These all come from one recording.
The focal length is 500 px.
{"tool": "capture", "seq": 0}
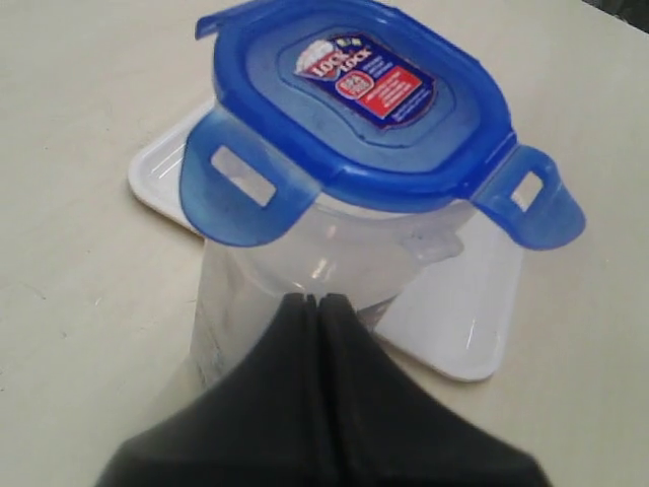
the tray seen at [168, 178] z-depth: 33.0 cm.
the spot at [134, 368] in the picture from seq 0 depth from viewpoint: 24.5 cm.
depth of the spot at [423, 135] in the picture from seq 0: 13.4 cm.
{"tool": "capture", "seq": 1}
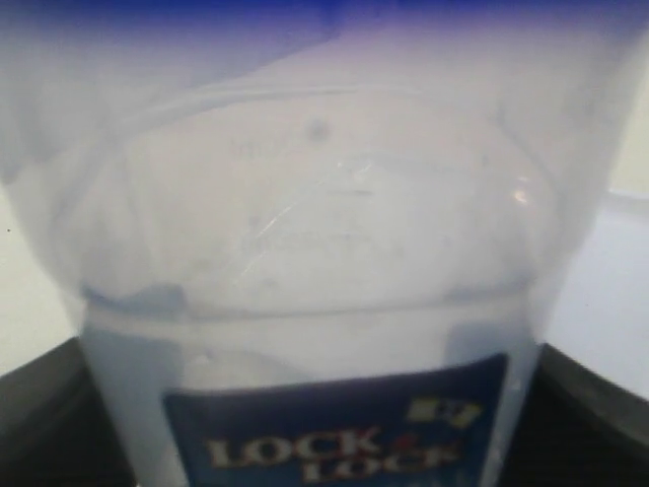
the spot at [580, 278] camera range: 24.2 cm.
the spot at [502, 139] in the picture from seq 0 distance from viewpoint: 14.1 cm.
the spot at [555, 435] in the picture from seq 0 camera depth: 28.0 cm.
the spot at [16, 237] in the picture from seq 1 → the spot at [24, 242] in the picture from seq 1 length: 1.0 cm.
